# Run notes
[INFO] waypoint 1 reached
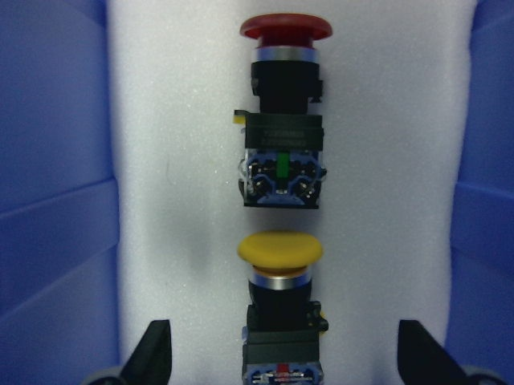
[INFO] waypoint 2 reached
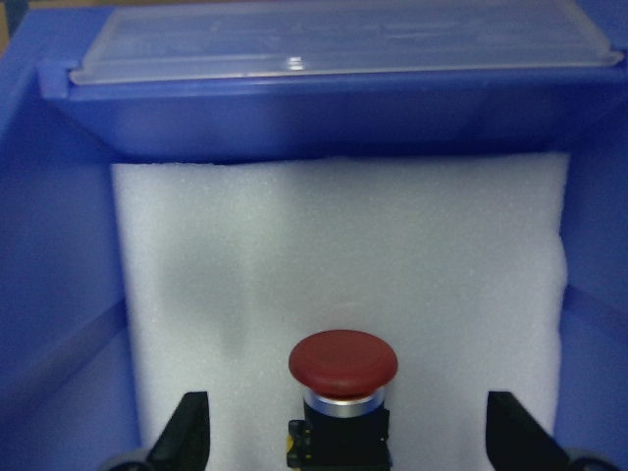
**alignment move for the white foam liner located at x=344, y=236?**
0.1 inches to the left and 2.2 inches up

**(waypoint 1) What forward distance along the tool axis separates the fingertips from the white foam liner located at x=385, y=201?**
1.3 inches

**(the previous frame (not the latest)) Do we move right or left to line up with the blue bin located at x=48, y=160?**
left

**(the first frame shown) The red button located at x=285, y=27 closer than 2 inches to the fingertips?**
no

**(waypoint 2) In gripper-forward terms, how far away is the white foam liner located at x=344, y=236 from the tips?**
0.8 inches

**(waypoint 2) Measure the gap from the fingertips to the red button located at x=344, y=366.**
0.6 inches

